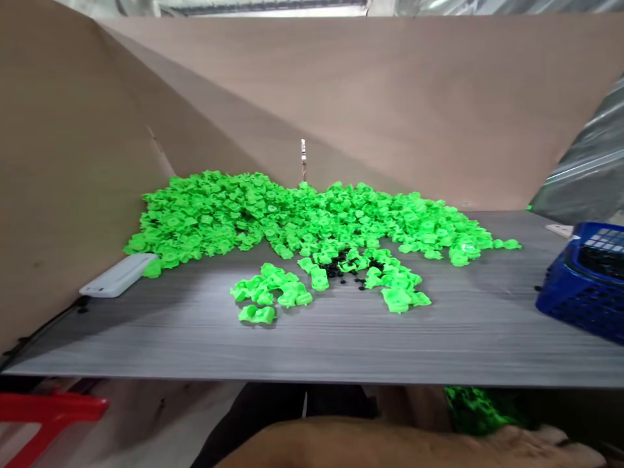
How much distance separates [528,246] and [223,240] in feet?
2.696

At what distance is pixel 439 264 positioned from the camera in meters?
0.492

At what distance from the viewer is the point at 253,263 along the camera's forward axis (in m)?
0.501

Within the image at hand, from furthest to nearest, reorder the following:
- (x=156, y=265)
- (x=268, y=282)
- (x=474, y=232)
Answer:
(x=474, y=232) → (x=156, y=265) → (x=268, y=282)

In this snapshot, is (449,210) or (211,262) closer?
(211,262)

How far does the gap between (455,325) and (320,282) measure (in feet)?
0.766

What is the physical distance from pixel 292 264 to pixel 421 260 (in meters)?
0.312

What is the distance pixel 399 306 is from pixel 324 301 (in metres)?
0.131

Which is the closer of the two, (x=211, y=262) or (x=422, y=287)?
(x=422, y=287)

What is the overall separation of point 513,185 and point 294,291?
88.8 cm

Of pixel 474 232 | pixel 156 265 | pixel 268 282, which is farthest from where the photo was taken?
pixel 474 232

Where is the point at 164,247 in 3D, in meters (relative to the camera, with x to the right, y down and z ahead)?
(-0.373, 0.047, 0.507)

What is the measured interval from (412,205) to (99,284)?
2.496 ft

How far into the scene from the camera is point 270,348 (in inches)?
11.49

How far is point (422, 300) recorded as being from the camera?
0.370 meters

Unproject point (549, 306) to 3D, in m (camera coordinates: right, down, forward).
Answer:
(0.400, 0.163, 0.359)

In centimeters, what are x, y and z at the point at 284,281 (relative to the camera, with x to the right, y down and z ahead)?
(-5.3, 12.3, 39.3)

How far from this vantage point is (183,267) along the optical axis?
48.7 centimetres

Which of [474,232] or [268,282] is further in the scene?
[474,232]

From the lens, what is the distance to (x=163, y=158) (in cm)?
60.0

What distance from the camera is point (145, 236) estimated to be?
0.495 m

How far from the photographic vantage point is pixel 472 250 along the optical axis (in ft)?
1.663

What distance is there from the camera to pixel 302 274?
1.482 feet
